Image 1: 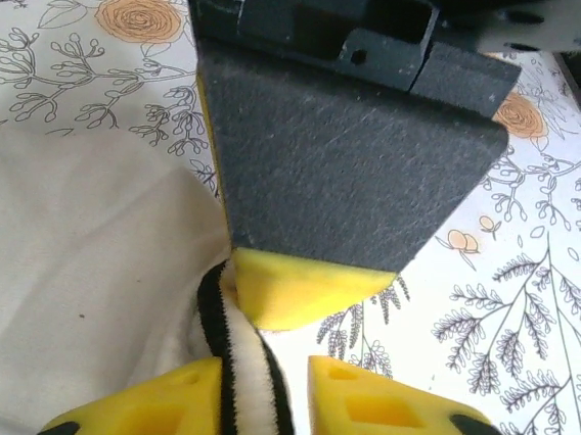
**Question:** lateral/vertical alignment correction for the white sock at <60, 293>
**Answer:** 6.0 centimetres left and 0.4 centimetres up

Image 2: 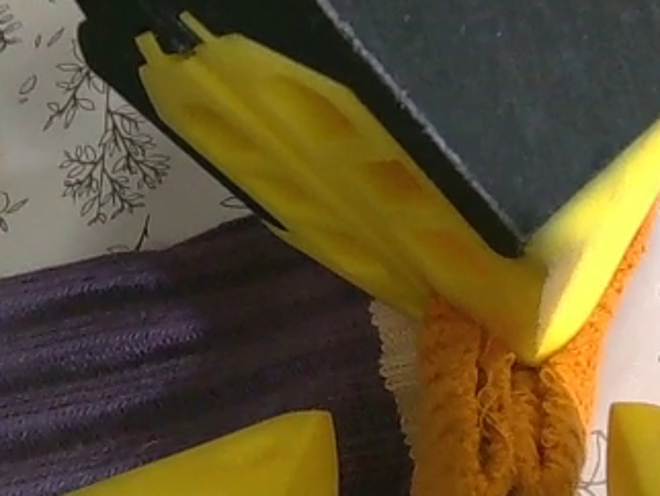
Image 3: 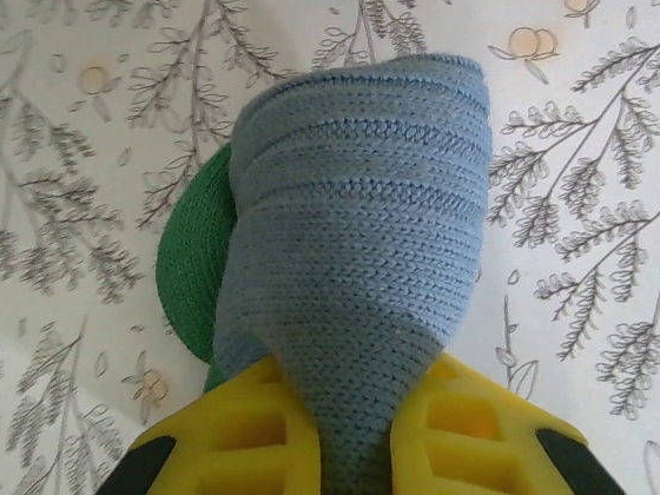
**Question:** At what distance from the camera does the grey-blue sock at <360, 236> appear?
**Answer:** 6.9 centimetres

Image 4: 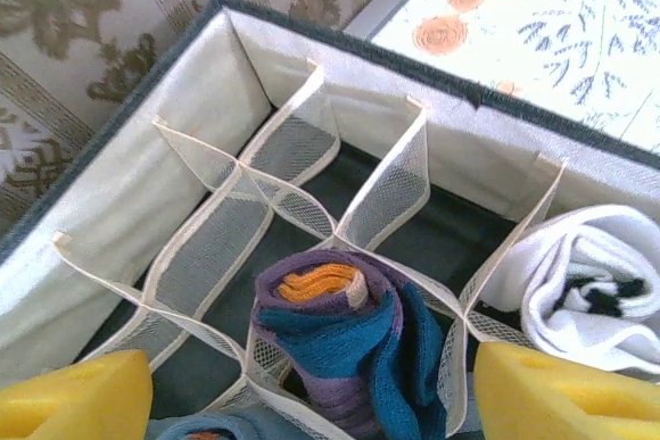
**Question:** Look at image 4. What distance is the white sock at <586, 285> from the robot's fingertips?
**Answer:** 12.9 centimetres

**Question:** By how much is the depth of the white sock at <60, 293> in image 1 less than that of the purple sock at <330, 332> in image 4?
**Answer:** 4.0 centimetres

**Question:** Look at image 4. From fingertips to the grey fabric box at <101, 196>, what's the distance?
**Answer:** 17.6 centimetres

